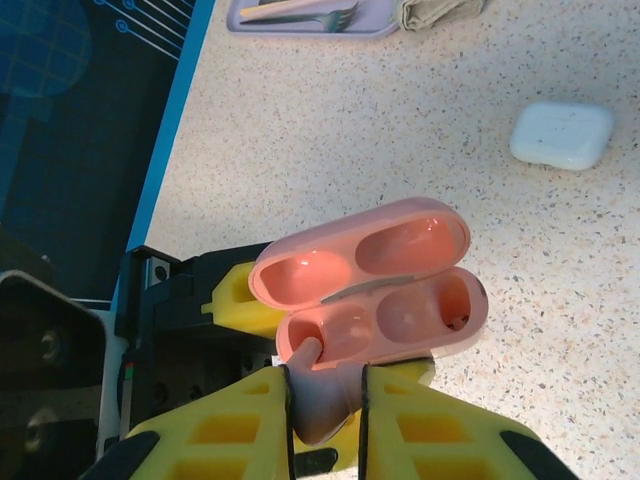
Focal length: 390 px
Check which of the white case at pixel <562, 133> and the pink earbud at pixel <322, 396> is farther from the camera.
white case
What's the camera's distance to the spot at <614, 432> (m)?
0.236
From the camera's viewpoint, is the spot at <617, 347> closer in than the spot at <583, 75>?
yes
